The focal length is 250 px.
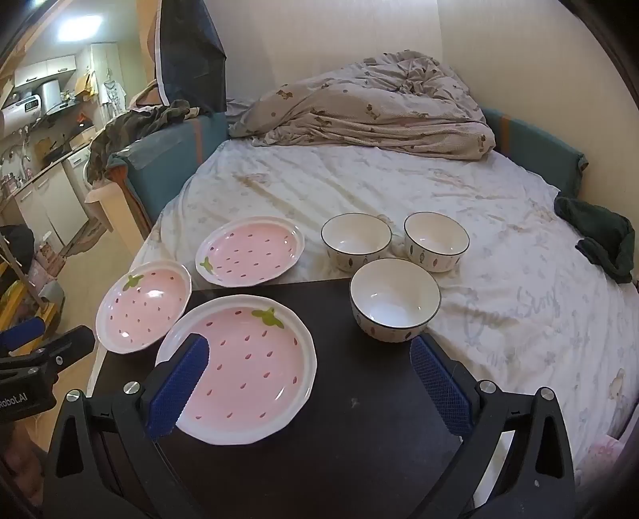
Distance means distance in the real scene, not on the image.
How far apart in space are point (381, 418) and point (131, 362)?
351 millimetres

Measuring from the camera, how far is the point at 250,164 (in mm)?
804

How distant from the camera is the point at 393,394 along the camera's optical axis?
0.788 feet

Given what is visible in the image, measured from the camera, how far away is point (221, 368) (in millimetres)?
271

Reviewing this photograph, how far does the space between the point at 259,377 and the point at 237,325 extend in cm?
8.4

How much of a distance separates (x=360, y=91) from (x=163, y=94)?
34.04 inches

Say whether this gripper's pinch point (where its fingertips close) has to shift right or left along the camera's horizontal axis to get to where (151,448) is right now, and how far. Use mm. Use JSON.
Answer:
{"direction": "left", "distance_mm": 42}

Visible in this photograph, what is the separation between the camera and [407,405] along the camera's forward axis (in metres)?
0.23

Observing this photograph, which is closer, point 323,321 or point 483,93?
point 323,321

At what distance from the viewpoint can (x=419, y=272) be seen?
1.003 ft

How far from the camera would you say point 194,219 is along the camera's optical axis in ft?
1.79

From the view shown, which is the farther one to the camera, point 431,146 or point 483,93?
point 483,93

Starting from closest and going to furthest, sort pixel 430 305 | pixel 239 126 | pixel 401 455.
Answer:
pixel 401 455 < pixel 430 305 < pixel 239 126

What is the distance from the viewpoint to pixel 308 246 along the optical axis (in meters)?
0.45

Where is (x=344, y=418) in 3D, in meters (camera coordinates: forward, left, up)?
(0.227, -0.037, -0.164)

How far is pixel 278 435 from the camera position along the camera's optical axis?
21.6cm

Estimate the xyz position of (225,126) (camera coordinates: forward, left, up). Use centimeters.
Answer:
(110.6, 45.0, 74.2)

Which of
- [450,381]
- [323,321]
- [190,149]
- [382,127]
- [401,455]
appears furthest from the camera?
[382,127]

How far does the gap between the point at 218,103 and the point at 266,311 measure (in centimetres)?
102.8

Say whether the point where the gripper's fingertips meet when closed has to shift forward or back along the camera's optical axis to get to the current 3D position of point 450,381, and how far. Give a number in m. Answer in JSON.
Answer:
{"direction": "back", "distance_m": 0.063}

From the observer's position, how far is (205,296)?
0.37 meters

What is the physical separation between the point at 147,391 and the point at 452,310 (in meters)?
0.35

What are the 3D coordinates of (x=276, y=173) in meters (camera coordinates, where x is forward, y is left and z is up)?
(0.706, 0.100, 0.279)

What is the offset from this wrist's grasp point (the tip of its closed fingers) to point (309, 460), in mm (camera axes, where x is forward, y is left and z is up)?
(63, 1, -162)

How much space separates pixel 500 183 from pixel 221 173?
3.086 feet

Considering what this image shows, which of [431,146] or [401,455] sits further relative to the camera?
[431,146]

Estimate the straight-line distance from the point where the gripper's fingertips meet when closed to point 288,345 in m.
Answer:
0.17
